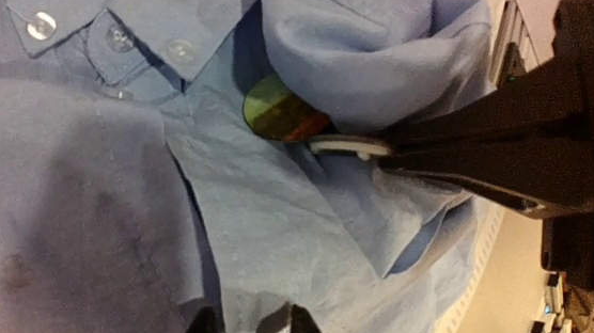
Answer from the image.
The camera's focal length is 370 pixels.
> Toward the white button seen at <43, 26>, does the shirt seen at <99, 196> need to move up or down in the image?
up
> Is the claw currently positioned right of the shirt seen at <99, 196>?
Yep.
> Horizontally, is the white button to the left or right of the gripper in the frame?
left
